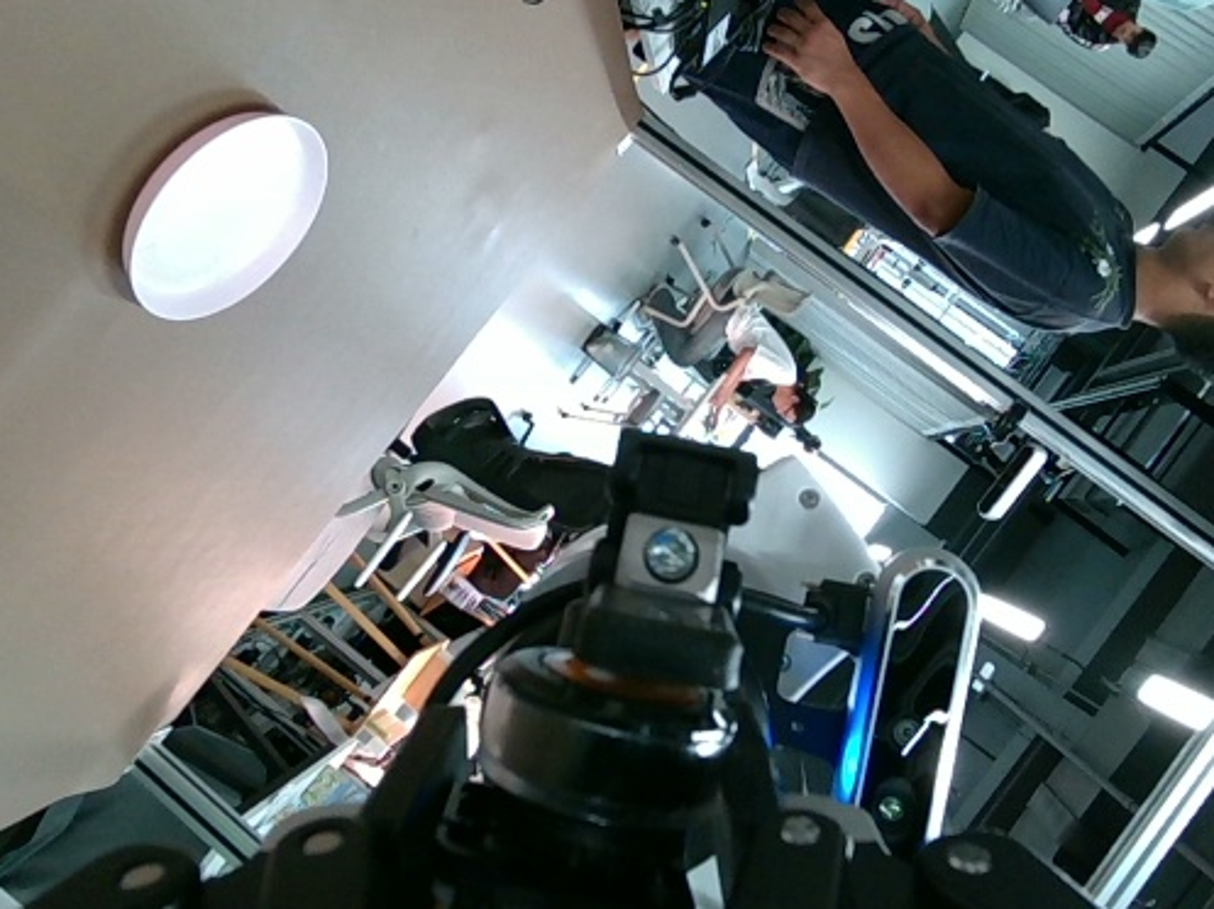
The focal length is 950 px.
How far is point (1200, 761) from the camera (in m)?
1.204
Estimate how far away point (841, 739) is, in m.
0.307
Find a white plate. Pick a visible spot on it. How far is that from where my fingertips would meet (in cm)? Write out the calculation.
Where the fingertips would meet: at (588, 754), depth ~ 16.4 cm
White plate: at (225, 213), depth ~ 69.9 cm
Forward = object depth - fingertip depth = 69.9 - 16.4 = 53.5 cm
Right of the fingertips ~ -30.3 cm
Down from the fingertips ~ -19.8 cm
Straight-line distance = sqrt(forward**2 + right**2 + down**2) = sqrt(53.5**2 + (-30.3)**2 + (-19.8)**2) = 64.6 cm
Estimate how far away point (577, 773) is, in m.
0.125
